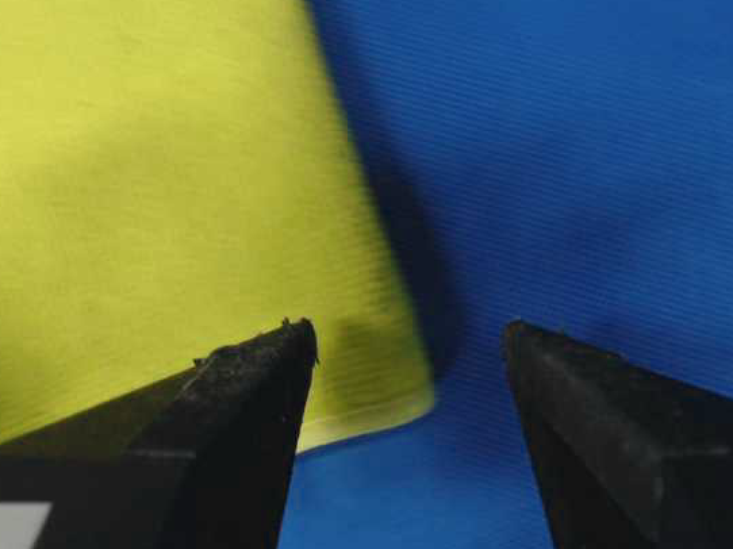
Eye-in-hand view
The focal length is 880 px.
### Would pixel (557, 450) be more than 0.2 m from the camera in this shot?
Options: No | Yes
No

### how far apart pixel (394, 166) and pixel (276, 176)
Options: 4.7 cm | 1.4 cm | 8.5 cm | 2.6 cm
2.6 cm

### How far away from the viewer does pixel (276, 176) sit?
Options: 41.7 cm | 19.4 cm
19.4 cm

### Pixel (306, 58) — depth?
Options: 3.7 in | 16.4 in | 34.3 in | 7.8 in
7.8 in

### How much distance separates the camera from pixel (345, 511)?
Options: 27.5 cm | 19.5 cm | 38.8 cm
19.5 cm

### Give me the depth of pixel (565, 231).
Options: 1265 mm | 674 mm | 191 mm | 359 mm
191 mm

